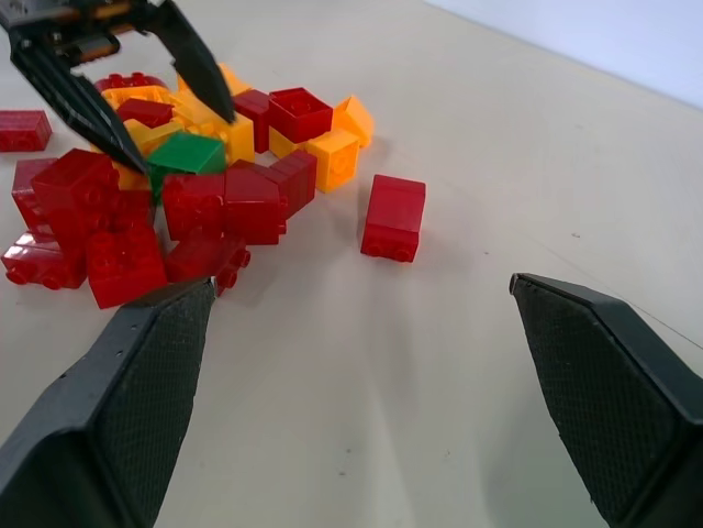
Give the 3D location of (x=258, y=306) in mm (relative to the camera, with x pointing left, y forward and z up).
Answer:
(42, 213, -21)

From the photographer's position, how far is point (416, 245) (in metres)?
0.231

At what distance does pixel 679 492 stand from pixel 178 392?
0.078m

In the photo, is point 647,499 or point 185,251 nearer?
point 647,499

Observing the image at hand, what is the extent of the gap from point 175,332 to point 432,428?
0.433 feet

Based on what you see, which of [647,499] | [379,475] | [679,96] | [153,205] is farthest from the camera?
[679,96]

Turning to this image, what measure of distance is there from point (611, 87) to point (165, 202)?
490 mm

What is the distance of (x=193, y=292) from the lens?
8.9 cm

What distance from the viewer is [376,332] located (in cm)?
20.8

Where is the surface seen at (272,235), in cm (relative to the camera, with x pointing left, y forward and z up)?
(3.9, 23.5, 1.5)

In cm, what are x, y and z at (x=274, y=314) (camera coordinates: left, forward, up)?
(3.4, 21.0, -2.4)

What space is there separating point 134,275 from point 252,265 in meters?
0.060

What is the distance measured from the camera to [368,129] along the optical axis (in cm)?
30.8

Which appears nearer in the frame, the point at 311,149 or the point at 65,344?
the point at 65,344

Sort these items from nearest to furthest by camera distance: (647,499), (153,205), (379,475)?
(647,499), (379,475), (153,205)

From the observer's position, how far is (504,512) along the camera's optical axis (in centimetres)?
15.5

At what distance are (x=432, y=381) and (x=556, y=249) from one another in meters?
0.133

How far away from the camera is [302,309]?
0.700 ft

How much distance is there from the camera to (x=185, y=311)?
0.271 feet

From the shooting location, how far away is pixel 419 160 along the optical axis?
0.318 metres

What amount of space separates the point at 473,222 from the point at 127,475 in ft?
0.813

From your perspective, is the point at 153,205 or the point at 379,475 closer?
the point at 379,475

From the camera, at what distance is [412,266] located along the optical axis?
0.794ft
